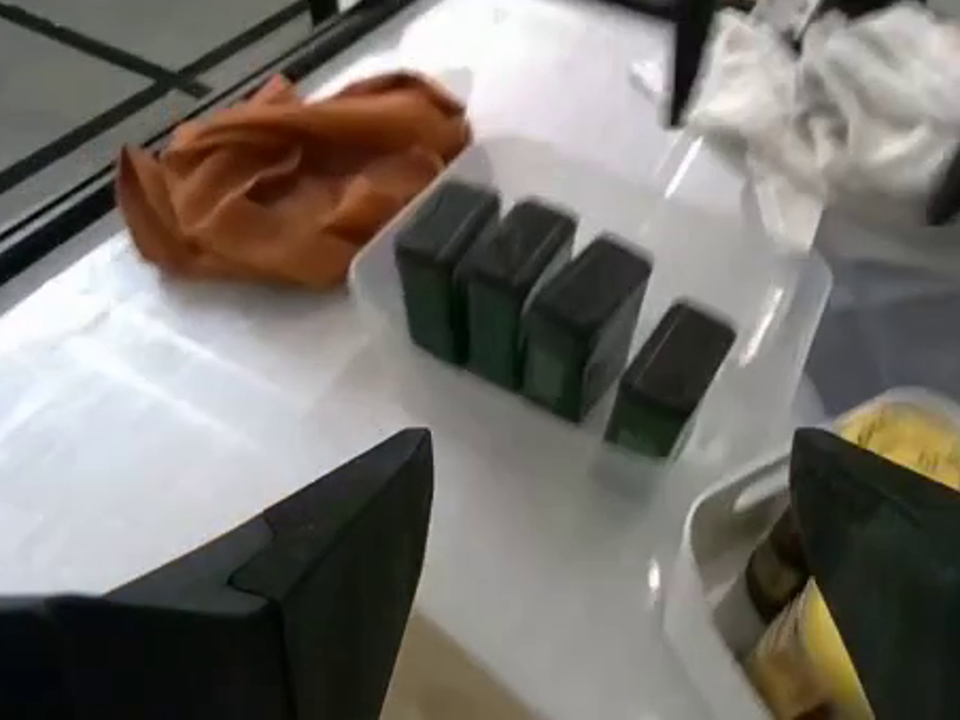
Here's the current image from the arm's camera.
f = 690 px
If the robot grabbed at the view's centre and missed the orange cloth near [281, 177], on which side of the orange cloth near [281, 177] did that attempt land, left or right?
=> right
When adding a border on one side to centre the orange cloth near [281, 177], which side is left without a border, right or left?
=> right
